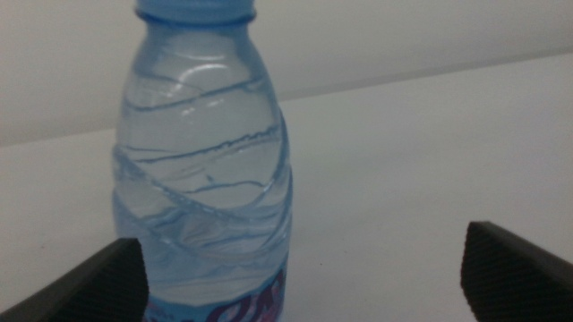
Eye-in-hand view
1. Between the surface at (397,158) and the surface at (454,231), what's the distance?
1. 153mm
2. 44mm
3. 83mm
4. 285mm
3.
2. Depth of the surface at (397,88) from the viewer?
1. 433mm
2. 833mm
3. 225mm
4. 117mm
1.
3. how far apart the surface at (286,116) and the surface at (496,122)
1. 195mm
2. 301mm
1.
4. Please tell me the depth of the surface at (308,305) as seen from the camera.
1. 767mm
2. 411mm
3. 220mm
4. 118mm
3.
5. At what distance from the camera does the surface at (496,122) appear?
1. 687mm
2. 207mm
3. 377mm
3.
